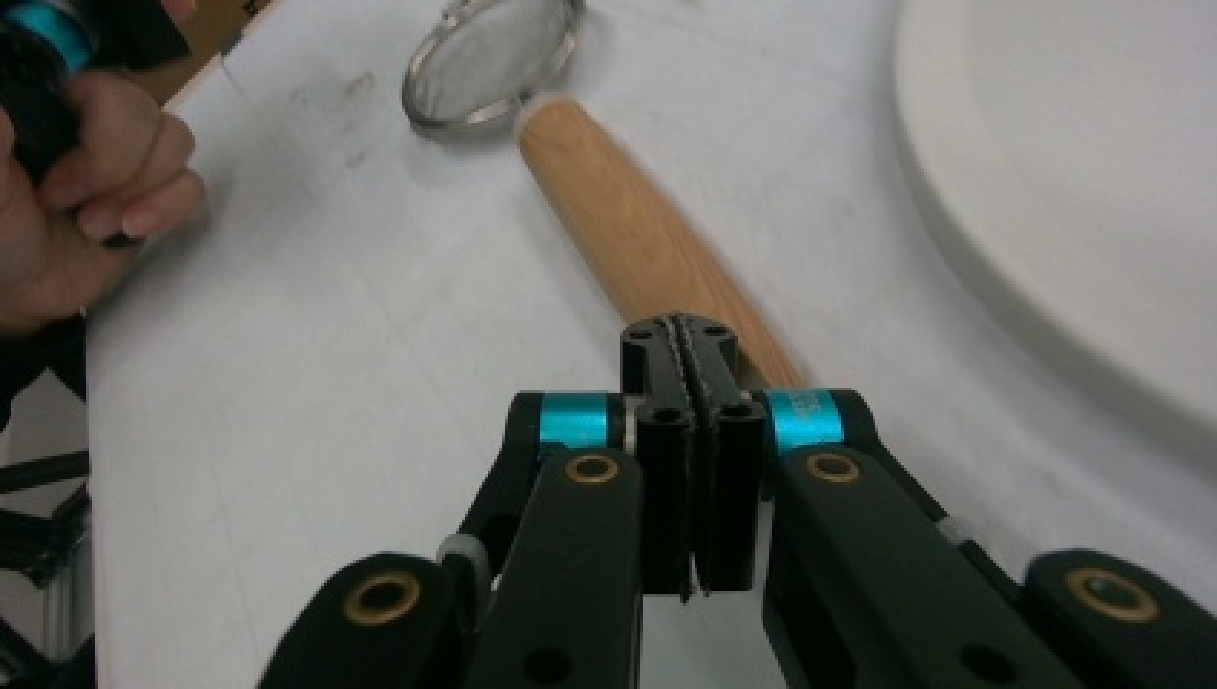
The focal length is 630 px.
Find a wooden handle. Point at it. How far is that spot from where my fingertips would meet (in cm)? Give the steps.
Where the fingertips would meet: pixel (657, 380), depth ≈ 11.2 cm
Wooden handle: pixel (661, 277), depth ≈ 12.6 cm
Forward = object depth − fingertip depth = 12.6 − 11.2 = 1.4 cm
Right of the fingertips ≈ 0.2 cm
Down from the fingertips ≈ -2.0 cm
Total distance = √(forward² + right² + down²) = √(1.4² + 0.2² + (-2.0)²) = 2.4 cm
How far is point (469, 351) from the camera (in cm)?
16.6
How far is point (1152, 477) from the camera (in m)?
0.090
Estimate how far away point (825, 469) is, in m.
0.069
